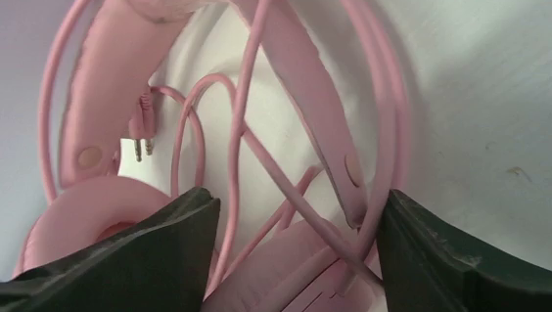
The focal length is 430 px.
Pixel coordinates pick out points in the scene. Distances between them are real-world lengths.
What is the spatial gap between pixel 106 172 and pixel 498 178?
173 millimetres

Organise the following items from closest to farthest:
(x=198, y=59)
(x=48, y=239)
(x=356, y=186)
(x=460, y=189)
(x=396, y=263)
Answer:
(x=396, y=263) → (x=356, y=186) → (x=460, y=189) → (x=48, y=239) → (x=198, y=59)

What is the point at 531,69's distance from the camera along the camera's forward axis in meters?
0.128

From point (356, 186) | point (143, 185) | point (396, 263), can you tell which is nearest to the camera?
point (396, 263)

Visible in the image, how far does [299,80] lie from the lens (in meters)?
0.127

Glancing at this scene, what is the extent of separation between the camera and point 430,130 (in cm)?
15.3

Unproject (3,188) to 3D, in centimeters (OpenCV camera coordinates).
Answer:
(-20.1, 2.4, 32.4)

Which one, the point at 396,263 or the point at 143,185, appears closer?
the point at 396,263

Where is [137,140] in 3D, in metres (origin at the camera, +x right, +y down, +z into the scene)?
(-0.084, -0.010, 0.265)

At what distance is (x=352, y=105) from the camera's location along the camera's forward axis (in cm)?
17.2

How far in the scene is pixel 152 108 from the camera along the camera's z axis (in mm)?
257

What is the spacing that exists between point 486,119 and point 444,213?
1.49 inches

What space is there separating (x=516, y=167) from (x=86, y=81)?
0.170 metres

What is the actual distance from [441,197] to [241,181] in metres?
0.104

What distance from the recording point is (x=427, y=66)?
150 millimetres

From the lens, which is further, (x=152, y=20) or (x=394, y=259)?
(x=152, y=20)

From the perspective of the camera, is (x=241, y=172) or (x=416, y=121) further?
(x=241, y=172)

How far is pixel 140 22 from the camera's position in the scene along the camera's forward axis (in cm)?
17.7

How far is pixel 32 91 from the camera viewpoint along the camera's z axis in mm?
251

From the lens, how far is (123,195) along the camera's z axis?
7.60 inches

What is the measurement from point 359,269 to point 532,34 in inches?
3.57

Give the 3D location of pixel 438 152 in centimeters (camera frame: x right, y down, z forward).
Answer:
(6.0, -0.1, 15.2)

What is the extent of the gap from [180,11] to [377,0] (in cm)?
8.0
